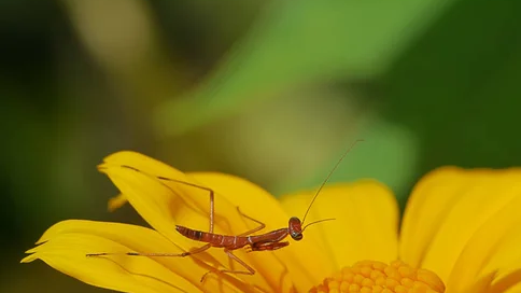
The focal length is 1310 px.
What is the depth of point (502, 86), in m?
0.211
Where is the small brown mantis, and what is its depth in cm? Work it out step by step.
Position in the image: (237, 239)
Edges: (86, 254), (332, 220)
Size in pixels = sqrt((332 - 86)^2 + (254 - 220)^2) = 248 px
True size: about 3.2 cm
Distance = focal length * true size / size in pixels = 1310 * 3.2 / 248 = 16.9 cm
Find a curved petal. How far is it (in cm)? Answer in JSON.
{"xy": [152, 277], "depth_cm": 14.8}
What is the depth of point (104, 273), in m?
0.143
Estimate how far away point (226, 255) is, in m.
0.163
